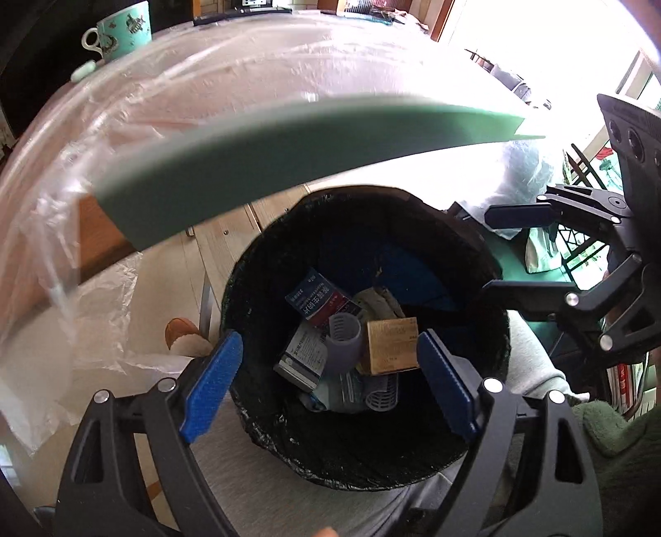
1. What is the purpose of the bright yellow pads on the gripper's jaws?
The pads on the gripper's jaws are blue rather than yellow, and the photograph does not state their purpose.
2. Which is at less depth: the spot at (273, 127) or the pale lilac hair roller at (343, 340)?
The spot at (273, 127).
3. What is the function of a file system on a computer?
A file system organizes how data is stored, named and retrieved on a storage device.
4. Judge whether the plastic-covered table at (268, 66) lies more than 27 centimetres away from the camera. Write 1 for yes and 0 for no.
0
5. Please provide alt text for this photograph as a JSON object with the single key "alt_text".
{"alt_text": "A gripper with blue pads held above a round black container holding several small items, beside a surface covered in clear plastic."}
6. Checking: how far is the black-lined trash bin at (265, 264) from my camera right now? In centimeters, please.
Approx. 19.2 centimetres.
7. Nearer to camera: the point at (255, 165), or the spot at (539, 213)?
The point at (255, 165).
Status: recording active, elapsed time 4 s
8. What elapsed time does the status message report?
4 s
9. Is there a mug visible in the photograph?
Yes, there is.
